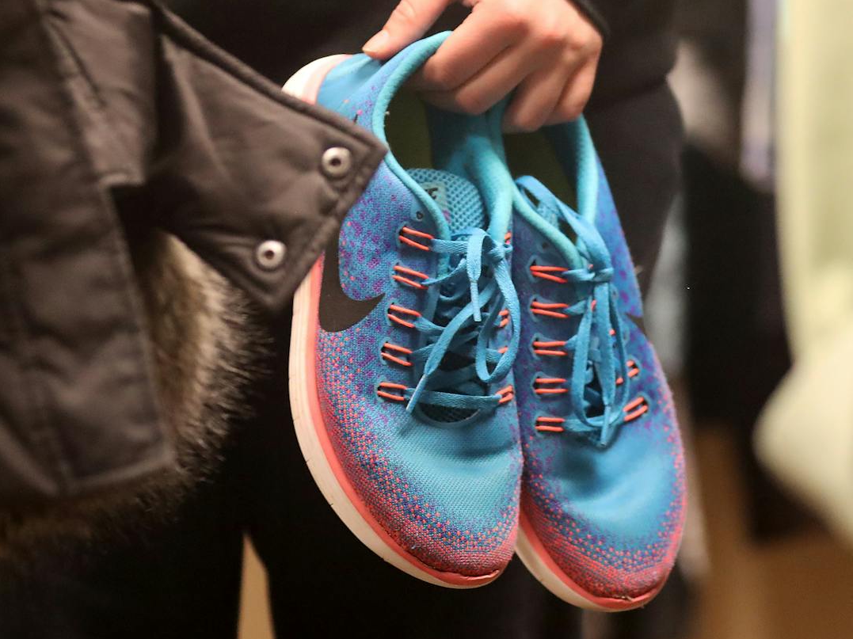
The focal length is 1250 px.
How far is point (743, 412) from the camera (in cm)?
72.3
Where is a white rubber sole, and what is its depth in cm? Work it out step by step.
Location: (307, 389)
Edge pixels: (284, 86), (379, 556)
Span in pixels = sqrt((379 - 284)^2 + (556 - 86)^2) = 480 px
Real span ≈ 22.0 cm
Distance from the camera = focal length * real span / span in pixels = 1250 * 22.0 / 480 = 57.3 cm
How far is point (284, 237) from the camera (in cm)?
48.6
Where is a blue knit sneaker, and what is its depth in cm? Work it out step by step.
Location: (412, 341)
Edge pixels: (394, 62), (430, 580)
Span in pixels = sqrt((430 - 394)^2 + (580 - 62)^2) = 519 px
Real span ≈ 24.2 cm
Distance from the camera = focal length * real span / span in pixels = 1250 * 24.2 / 519 = 58.3 cm
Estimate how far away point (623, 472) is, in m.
0.610
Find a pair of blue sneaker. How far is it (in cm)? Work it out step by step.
Location: (484, 355)
Edge pixels: (367, 57), (574, 603)
Span in pixels = sqrt((574 - 367)^2 + (603 - 57)^2) = 584 px
Real span ≈ 27.6 cm
Distance from the camera = focal length * real span / span in pixels = 1250 * 27.6 / 584 = 59.1 cm
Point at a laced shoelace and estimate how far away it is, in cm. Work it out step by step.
Location: (592, 330)
Edge pixels: (536, 179), (611, 440)
Span in pixels = sqrt((611 - 536)^2 + (440 - 179)^2) = 272 px
Real span ≈ 13.3 cm
Distance from the camera = focal length * real span / span in pixels = 1250 * 13.3 / 272 = 61.1 cm
